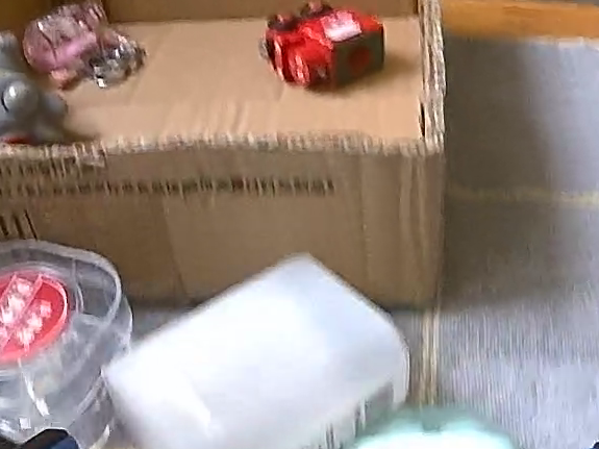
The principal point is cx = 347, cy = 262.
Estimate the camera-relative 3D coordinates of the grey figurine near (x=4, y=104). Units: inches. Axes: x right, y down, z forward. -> (-6.1, -3.0, 13.4)
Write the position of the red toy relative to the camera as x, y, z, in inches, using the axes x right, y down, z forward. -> (-0.3, -4.4, 15.4)
